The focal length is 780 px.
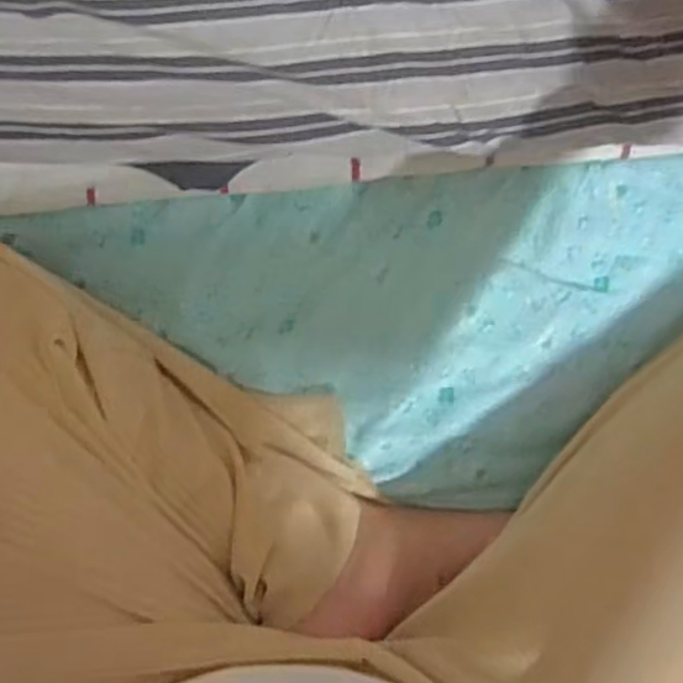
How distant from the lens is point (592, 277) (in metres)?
0.508

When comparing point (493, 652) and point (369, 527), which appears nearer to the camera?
point (493, 652)

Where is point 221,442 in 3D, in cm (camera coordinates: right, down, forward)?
(-7.8, 5.9, 50.8)

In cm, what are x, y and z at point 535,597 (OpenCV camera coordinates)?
(10.6, 13.6, 48.5)

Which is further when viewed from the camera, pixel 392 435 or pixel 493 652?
pixel 392 435

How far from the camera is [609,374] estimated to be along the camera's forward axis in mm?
529

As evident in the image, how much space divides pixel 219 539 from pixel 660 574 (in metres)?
0.244

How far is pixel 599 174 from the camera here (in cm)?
48.7

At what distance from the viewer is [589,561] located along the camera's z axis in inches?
18.57

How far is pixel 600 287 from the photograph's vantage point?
0.510 metres

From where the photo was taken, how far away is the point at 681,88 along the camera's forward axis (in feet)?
1.376

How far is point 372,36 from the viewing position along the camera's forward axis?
39.7 cm

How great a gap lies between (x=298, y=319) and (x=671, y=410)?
0.734 ft

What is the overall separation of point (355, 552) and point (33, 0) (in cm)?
38.5

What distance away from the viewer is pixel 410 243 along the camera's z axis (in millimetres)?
494

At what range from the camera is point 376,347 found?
51.7 cm

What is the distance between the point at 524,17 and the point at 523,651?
346 mm

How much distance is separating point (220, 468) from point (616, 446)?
9.36 inches

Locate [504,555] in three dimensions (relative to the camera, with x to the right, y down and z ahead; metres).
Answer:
(0.094, 0.120, 0.507)

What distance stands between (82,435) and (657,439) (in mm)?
323
